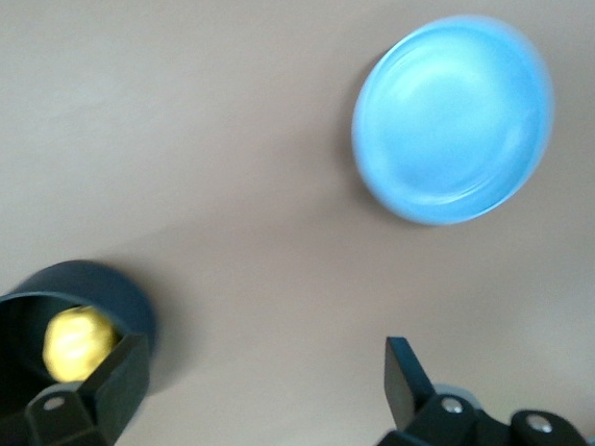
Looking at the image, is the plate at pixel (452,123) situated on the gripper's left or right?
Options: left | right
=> right
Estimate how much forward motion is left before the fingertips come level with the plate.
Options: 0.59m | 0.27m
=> 0.27m
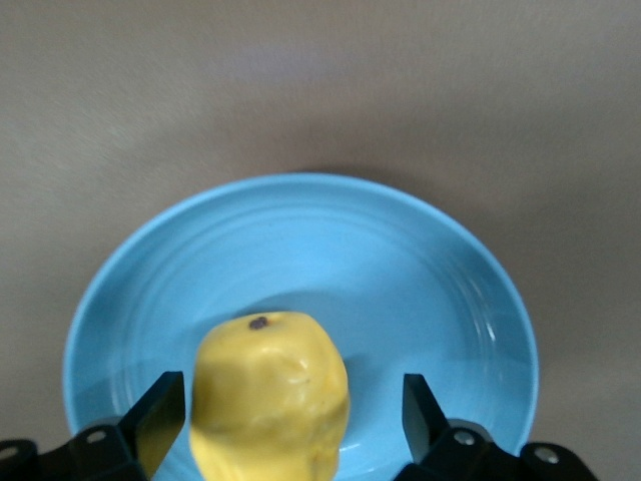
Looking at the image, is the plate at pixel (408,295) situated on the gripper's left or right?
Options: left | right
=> right
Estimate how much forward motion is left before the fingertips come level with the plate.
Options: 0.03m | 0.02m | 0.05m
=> 0.02m
